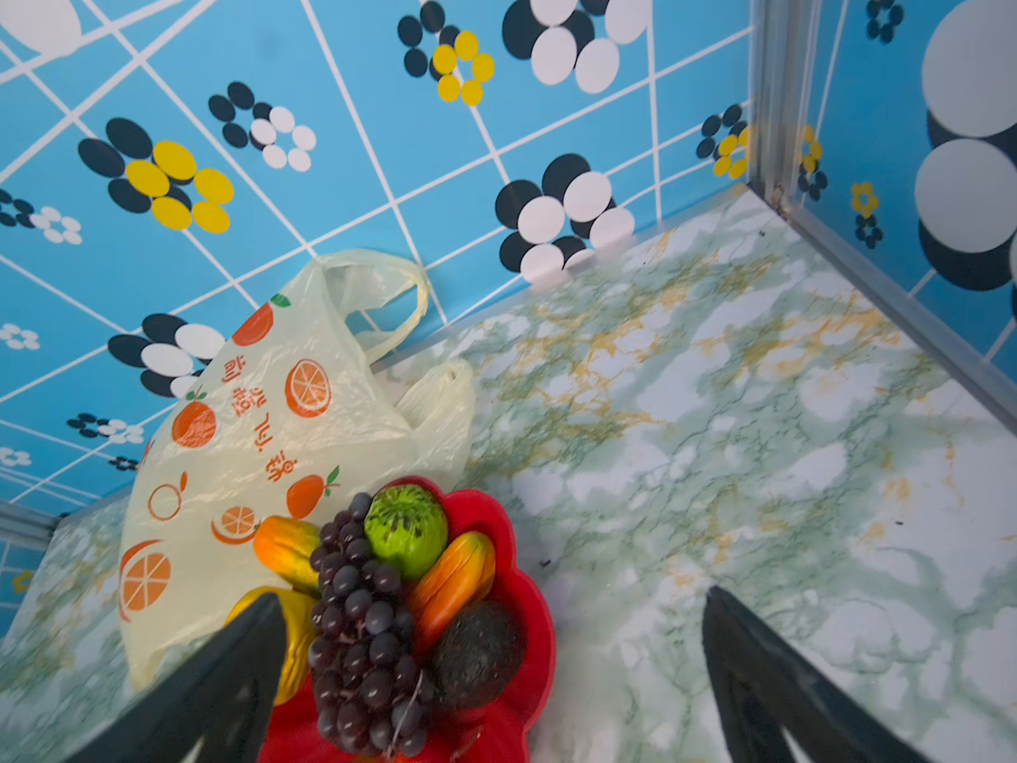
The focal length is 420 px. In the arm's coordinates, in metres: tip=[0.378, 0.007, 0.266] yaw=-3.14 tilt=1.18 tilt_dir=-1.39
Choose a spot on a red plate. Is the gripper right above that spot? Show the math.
Red plate: pixel (485, 732)
Spot straight below the gripper: (641, 694)
Error right in the image ≈ -0.105 m
Error up in the image ≈ -0.018 m
Image right, in the arm's axes = (cos(yaw), sin(yaw)) = (cos(-3.14), sin(-3.14)) = (-1.000, -0.002)
Image up, in the arm's axes = (-sin(yaw), cos(yaw)) = (0.002, -1.000)
Move = error right × image right + error up × image up = -0.105 × (-1.000, -0.002) + (-0.018) × (0.002, -1.000) = (0.105, 0.018) m
Goal = tip + move = (0.378, 0.007) + (0.105, 0.018) = (0.483, 0.025) m
Distance to move = √(0.105² + 0.018²) = 0.107 m
Lined up (within 0.02 m)? 0.107 ≥ 0.02, so no
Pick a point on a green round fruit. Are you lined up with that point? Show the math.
Green round fruit: pixel (404, 522)
Spot straight below the gripper: (641, 694)
Error right in the image ≈ -0.143 m
Error up in the image ≈ 0.100 m
Image right, in the arm's axes = (cos(yaw), sin(yaw)) = (cos(-3.14), sin(-3.14)) = (-1.000, -0.002)
Image up, in the arm's axes = (-sin(yaw), cos(yaw)) = (0.002, -1.000)
Move = error right × image right + error up × image up = -0.143 × (-1.000, -0.002) + 0.100 × (0.002, -1.000) = (0.143, -0.100) m
Goal = tip + move = (0.378, 0.007) + (0.143, -0.100) = (0.521, -0.093) m
Distance to move = √(0.143² + (-0.100)²) = 0.174 m
Lined up (within 0.02 m)? 0.174 ≥ 0.02, so no
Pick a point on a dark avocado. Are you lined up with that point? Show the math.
Dark avocado: pixel (480, 647)
Spot straight below the gripper: (641, 694)
Error right in the image ≈ -0.089 m
Error up in the image ≈ 0.022 m
Image right, in the arm's axes = (cos(yaw), sin(yaw)) = (cos(-3.14), sin(-3.14)) = (-1.000, -0.002)
Image up, in the arm's axes = (-sin(yaw), cos(yaw)) = (0.002, -1.000)
Move = error right × image right + error up × image up = -0.089 × (-1.000, -0.002) + 0.022 × (0.002, -1.000) = (0.089, -0.022) m
Goal = tip + move = (0.378, 0.007) + (0.089, -0.022) = (0.467, -0.015) m
Distance to move = √(0.089² + (-0.022)²) = 0.092 m
Lined up (within 0.02 m)? 0.092 ≥ 0.02, so no
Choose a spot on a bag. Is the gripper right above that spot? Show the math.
Bag: pixel (286, 433)
Spot straight below the gripper: (641, 694)
Error right in the image ≈ -0.307 m
Error up in the image ≈ 0.215 m
Image right, in the arm's axes = (cos(yaw), sin(yaw)) = (cos(-3.14), sin(-3.14)) = (-1.000, -0.002)
Image up, in the arm's axes = (-sin(yaw), cos(yaw)) = (0.002, -1.000)
Move = error right × image right + error up × image up = -0.307 × (-1.000, -0.002) + 0.215 × (0.002, -1.000) = (0.307, -0.214) m
Goal = tip + move = (0.378, 0.007) + (0.307, -0.214) = (0.685, -0.207) m
Distance to move = √(0.307² + (-0.214)²) = 0.374 m
Lined up (within 0.02 m)? 0.374 ≥ 0.02, so no
